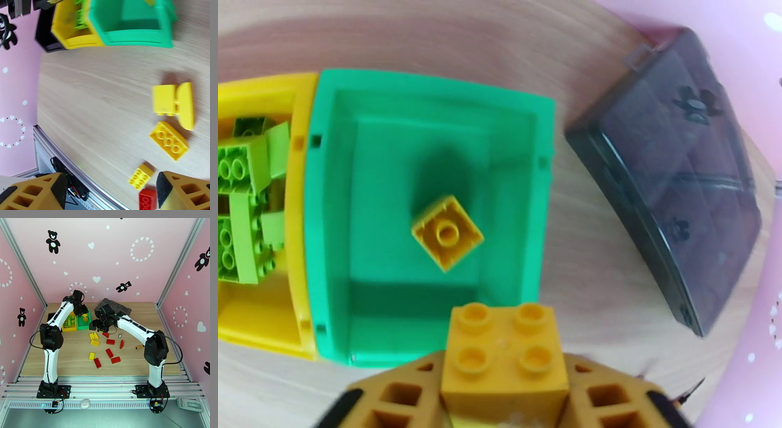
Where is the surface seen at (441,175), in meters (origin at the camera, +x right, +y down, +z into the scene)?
(-0.043, -0.031, 0.205)

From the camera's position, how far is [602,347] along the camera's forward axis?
0.284 metres

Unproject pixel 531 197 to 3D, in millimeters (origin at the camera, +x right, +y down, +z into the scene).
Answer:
(15, -11, 148)

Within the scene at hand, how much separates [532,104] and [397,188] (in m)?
0.110

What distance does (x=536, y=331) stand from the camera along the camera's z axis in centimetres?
7.6

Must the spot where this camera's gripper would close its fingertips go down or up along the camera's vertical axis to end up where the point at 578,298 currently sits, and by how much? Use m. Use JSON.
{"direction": "down", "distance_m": 0.024}

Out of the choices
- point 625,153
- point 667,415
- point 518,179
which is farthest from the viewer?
point 625,153

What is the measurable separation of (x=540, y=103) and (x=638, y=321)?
272mm

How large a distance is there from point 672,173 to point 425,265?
20.6cm

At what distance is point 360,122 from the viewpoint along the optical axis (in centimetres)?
17.8

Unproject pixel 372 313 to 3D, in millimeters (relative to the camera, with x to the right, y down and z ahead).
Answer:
(-97, 70, 198)

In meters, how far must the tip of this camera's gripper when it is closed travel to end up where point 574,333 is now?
0.199

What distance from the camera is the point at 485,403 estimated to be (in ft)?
0.204

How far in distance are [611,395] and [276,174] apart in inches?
7.70

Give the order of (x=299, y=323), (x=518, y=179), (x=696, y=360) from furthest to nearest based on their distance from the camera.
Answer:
1. (x=696, y=360)
2. (x=518, y=179)
3. (x=299, y=323)

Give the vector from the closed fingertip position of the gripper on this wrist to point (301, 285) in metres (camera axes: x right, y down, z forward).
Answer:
(-0.099, -0.017, 0.024)

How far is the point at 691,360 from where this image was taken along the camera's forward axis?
0.371 metres

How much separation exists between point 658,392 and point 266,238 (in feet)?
0.690

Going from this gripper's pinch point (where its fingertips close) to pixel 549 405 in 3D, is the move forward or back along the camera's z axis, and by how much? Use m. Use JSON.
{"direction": "back", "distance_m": 0.027}

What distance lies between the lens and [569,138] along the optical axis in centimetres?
22.6

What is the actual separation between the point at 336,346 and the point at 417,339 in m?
0.069

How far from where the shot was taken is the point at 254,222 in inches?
5.43

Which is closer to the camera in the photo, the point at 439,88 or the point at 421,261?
the point at 439,88

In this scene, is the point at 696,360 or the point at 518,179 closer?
the point at 518,179

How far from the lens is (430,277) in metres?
0.211

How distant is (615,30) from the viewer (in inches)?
9.34
